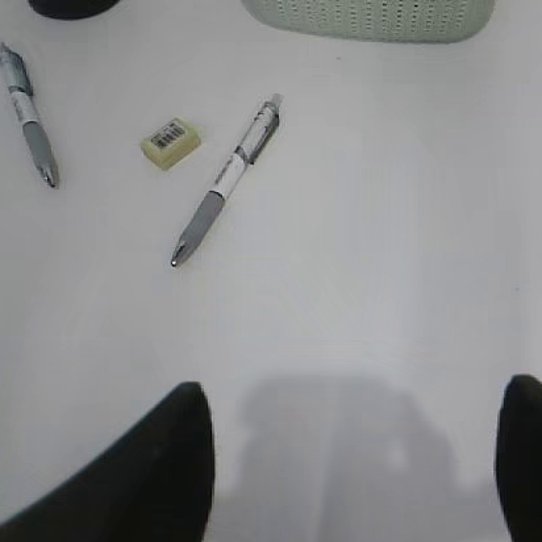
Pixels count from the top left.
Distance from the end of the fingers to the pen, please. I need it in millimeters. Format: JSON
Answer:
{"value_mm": 311}
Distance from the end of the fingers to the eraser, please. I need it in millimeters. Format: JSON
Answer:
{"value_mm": 340}
